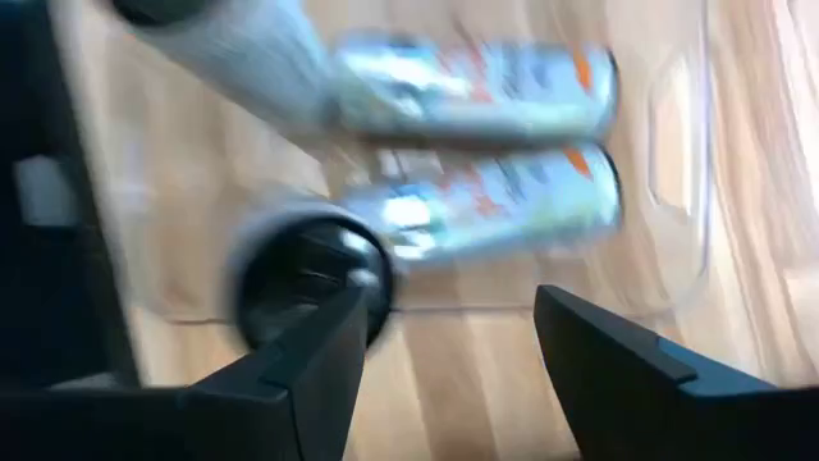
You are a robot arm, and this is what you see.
Question: You're trying to reach the can at pixel 495,91. Move left or right? Tell me briefly.
Answer: Hmm, right.

Question: How far does the TCP still need to travel forward to reach the level of the can at pixel 495,91? Round it. Tell me briefly.
Answer: About 0.15 metres, forward only.

